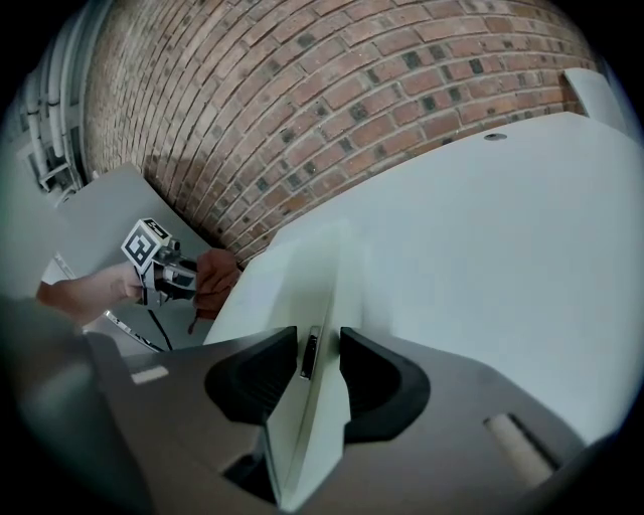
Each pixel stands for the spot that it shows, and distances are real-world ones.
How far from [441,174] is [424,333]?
0.281 meters

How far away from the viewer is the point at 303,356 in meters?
0.099

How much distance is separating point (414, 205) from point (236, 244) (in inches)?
29.84

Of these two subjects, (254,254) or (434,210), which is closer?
(434,210)

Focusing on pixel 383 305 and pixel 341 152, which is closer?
pixel 383 305

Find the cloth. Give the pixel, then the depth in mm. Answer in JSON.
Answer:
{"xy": [216, 277], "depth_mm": 249}

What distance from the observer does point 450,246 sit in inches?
5.45

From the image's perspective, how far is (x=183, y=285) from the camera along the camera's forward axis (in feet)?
0.701

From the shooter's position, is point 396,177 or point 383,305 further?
point 396,177

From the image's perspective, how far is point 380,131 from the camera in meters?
0.311

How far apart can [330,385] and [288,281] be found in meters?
0.101

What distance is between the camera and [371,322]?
145 mm

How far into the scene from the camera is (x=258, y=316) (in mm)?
147

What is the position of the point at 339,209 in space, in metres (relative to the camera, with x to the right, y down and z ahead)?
(0.047, -0.114, 0.373)

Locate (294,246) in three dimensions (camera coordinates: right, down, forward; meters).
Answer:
(-0.035, -0.010, 0.196)

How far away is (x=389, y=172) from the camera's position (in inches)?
13.66

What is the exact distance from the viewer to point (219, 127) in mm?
338

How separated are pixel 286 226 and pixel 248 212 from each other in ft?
0.562
